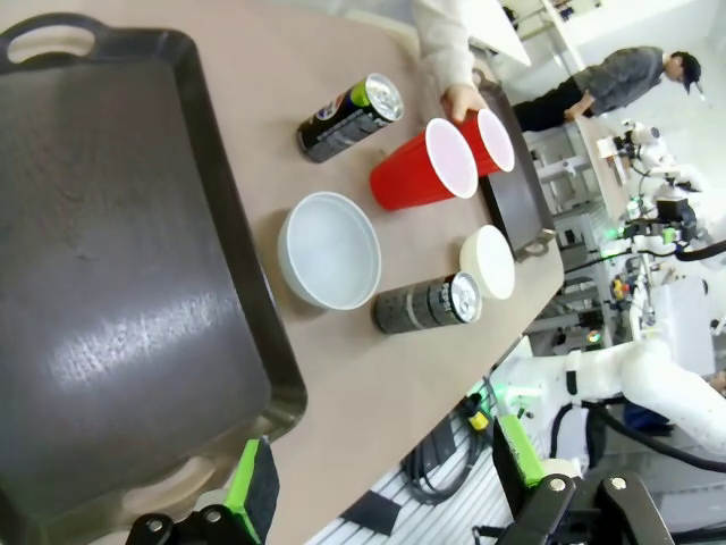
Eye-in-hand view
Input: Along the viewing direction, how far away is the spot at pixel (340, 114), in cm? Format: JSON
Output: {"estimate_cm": 38.6}
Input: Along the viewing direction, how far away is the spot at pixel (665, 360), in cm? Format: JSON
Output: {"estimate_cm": 68.3}
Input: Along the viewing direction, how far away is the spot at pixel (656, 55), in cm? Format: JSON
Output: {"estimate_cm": 172.7}
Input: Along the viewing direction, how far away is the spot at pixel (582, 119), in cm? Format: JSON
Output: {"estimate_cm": 194.2}
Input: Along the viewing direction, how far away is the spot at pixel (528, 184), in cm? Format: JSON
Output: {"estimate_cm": 88.8}
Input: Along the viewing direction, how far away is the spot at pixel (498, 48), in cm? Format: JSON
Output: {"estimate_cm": 111.5}
